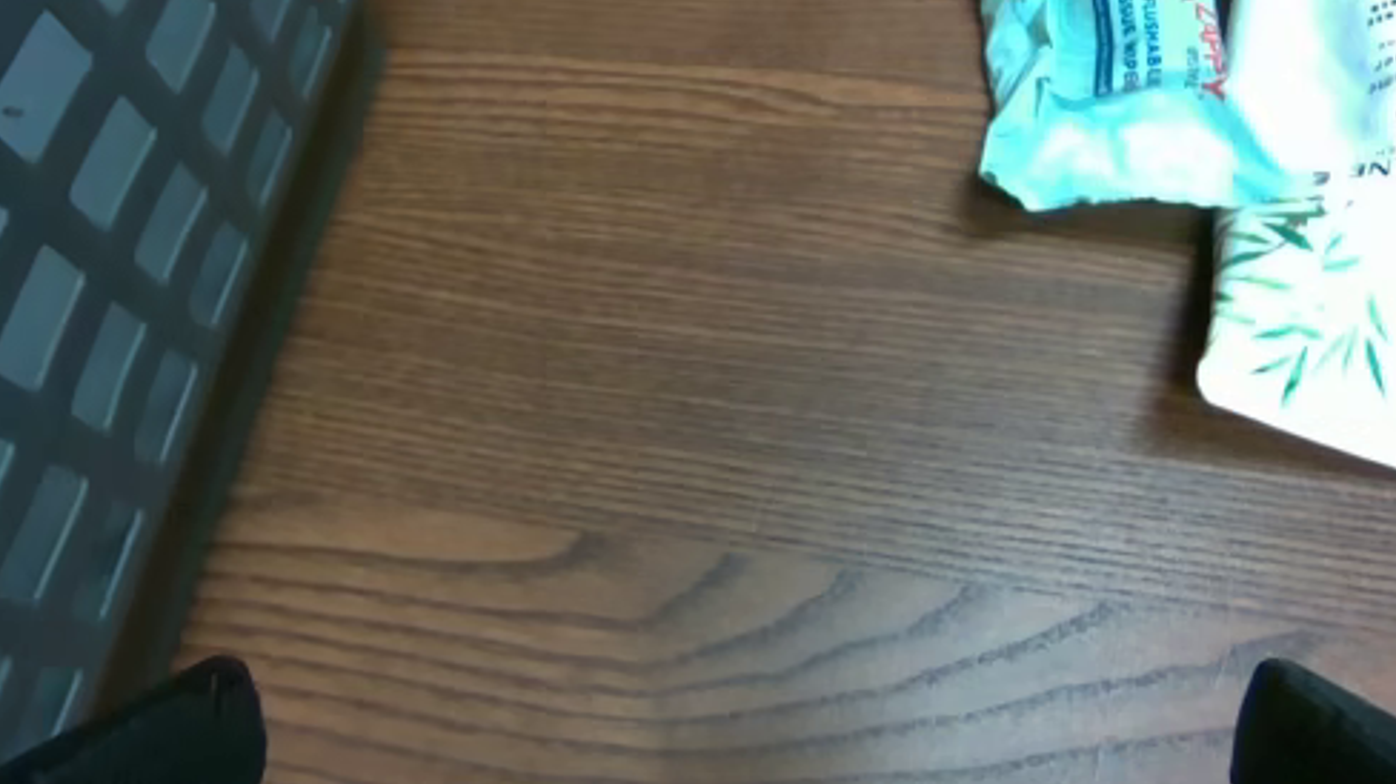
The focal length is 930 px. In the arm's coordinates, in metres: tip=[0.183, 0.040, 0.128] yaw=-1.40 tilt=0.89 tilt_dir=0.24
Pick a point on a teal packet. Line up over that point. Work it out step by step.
Teal packet: at (1114, 127)
Spot straight below the gripper: (774, 767)
Gap right in the image ≈ 0.094 m
Gap up in the image ≈ 0.159 m
Image right, in the arm's axes = (cos(yaw), sin(yaw)) = (cos(-1.40), sin(-1.40)) = (0.170, -0.985)
Image up, in the arm's axes = (-sin(yaw), cos(yaw)) = (0.985, 0.170)
Move = gap right × image right + gap up × image up = 0.094 × (0.170, -0.985) + 0.159 × (0.985, 0.170) = (0.173, -0.066) m
Goal = tip + move = (0.183, 0.040) + (0.173, -0.066) = (0.356, -0.026) m
Distance to move = √(0.173² + (-0.066)²) = 0.185 m
Already lined up (within 0.02 m)? 0.185 ≥ 0.02, so no
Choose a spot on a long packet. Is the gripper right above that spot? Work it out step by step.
Long packet: at (1331, 361)
Spot straight below the gripper: (774, 767)
Gap right in the image ≈ 0.137 m
Gap up in the image ≈ 0.091 m
Image right, in the arm's axes = (cos(yaw), sin(yaw)) = (cos(-1.40), sin(-1.40)) = (0.170, -0.985)
Image up, in the arm's axes = (-sin(yaw), cos(yaw)) = (0.985, 0.170)
Move = gap right × image right + gap up × image up = 0.137 × (0.170, -0.985) + 0.091 × (0.985, 0.170) = (0.113, -0.119) m
Goal = tip + move = (0.183, 0.040) + (0.113, -0.119) = (0.296, -0.079) m
Distance to move = √(0.113² + (-0.119)²) = 0.164 m
Lined up (within 0.02 m)? 0.164 ≥ 0.02, so no
